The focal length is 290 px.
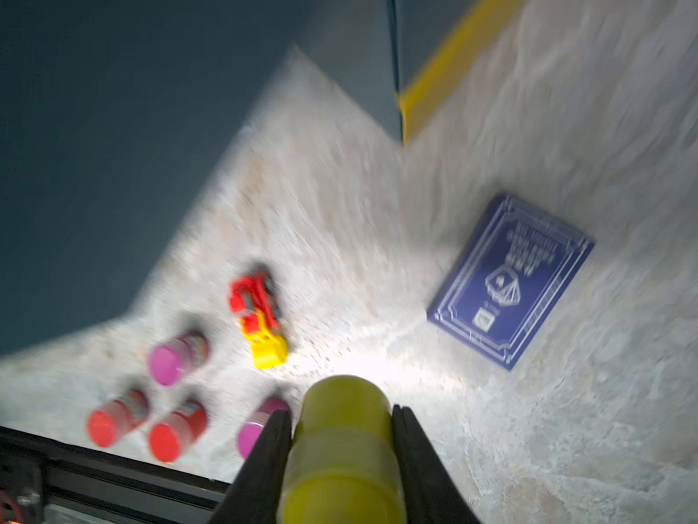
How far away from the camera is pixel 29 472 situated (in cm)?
28.8

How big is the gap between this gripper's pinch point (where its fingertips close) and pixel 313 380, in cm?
14.9

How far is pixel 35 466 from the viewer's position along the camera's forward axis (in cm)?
28.6

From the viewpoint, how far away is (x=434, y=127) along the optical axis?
0.21 m

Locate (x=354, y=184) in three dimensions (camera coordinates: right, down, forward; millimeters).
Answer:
(4, -54, 219)

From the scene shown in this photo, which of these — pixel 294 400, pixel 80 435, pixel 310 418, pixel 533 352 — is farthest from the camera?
pixel 80 435

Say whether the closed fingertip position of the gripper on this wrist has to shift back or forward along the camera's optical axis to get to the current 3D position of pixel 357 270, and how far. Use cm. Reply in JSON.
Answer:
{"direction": "forward", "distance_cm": 12.9}

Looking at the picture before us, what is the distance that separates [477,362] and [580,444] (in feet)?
0.27

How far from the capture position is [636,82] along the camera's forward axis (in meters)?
0.19

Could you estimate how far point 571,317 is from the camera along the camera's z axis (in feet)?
0.67

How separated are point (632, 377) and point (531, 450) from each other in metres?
0.08

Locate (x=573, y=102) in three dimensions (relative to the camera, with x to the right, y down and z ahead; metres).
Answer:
(0.143, -0.095, 0.194)

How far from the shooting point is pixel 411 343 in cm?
22.3

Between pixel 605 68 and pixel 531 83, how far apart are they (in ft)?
0.14

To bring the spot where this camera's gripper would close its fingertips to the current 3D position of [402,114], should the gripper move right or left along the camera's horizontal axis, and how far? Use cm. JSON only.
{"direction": "right", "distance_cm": 3.2}

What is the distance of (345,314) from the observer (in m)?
0.23

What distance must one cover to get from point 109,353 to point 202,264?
5.23 inches

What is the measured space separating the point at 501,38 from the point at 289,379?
275 millimetres

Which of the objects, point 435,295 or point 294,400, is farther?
point 294,400

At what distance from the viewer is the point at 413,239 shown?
216 mm

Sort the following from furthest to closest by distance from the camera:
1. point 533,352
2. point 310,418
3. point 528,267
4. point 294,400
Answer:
point 294,400
point 533,352
point 528,267
point 310,418

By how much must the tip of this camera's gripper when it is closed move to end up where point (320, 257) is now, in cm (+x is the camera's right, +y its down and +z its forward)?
(-1.8, -5.3, 13.2)

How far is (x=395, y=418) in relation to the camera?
0.290ft

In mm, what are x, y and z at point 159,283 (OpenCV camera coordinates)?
(-169, 18, 253)

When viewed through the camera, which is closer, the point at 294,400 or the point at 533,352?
the point at 533,352

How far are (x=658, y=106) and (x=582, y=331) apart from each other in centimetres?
13.7
